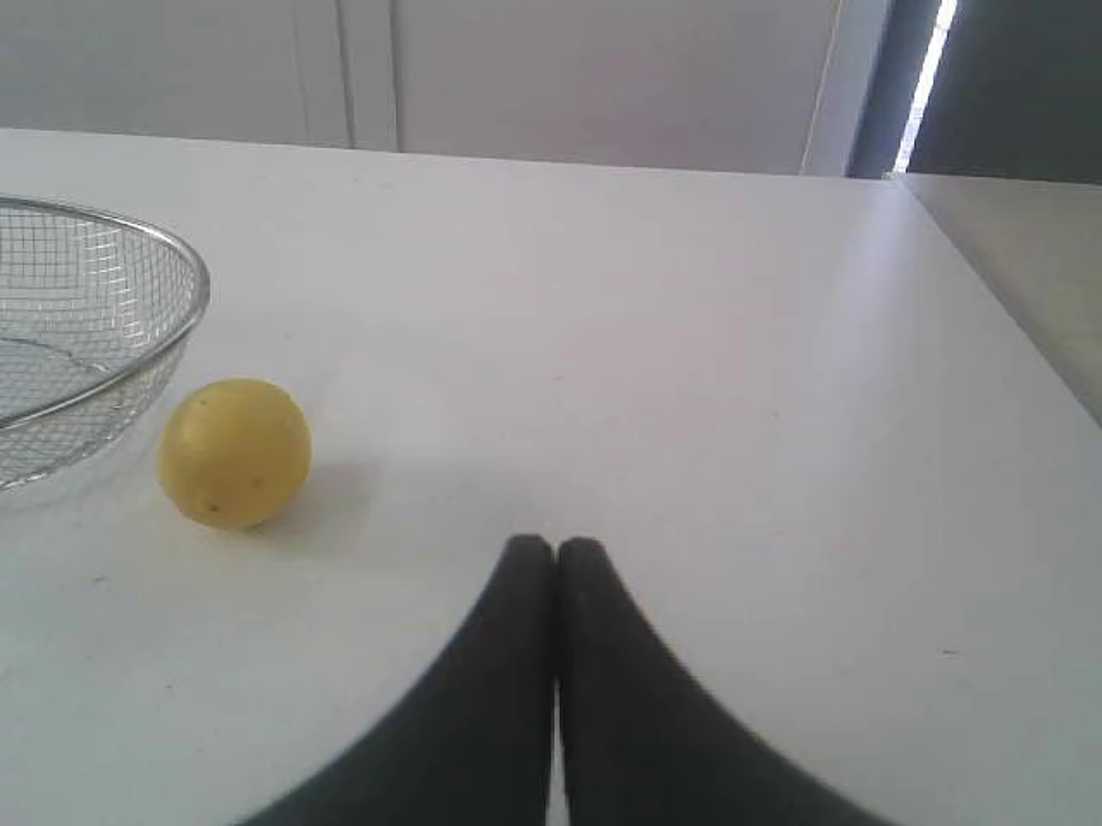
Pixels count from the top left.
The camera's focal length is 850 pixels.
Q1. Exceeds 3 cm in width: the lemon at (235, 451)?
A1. yes

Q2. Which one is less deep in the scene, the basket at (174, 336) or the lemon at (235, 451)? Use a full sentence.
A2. Of the basket at (174, 336) and the lemon at (235, 451), the lower depth value goes to the lemon.

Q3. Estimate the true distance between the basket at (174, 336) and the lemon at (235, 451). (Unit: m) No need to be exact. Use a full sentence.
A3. The 3D distance between the basket at (174, 336) and the lemon at (235, 451) comes to 0.09 m.

